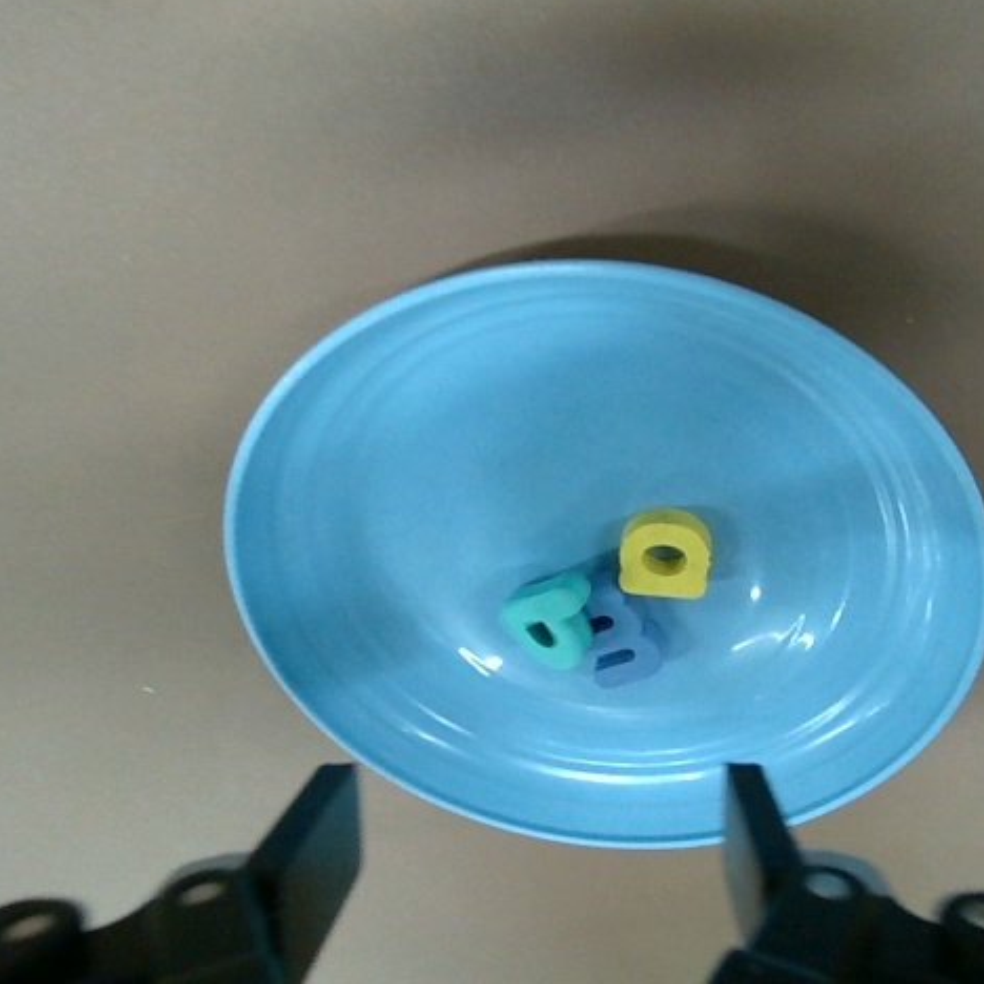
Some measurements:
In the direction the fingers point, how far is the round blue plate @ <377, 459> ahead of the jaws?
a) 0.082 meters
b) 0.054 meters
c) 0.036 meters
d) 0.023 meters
b) 0.054 meters

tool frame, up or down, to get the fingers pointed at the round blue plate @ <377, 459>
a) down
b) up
b) up

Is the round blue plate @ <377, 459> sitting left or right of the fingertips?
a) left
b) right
a) left

